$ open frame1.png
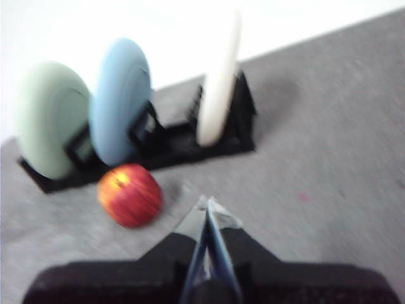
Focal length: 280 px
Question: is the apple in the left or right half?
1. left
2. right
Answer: 1

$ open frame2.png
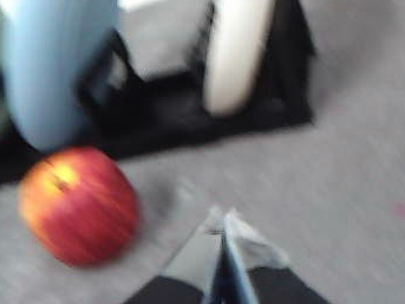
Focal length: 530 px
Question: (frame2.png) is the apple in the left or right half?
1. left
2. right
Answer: 1

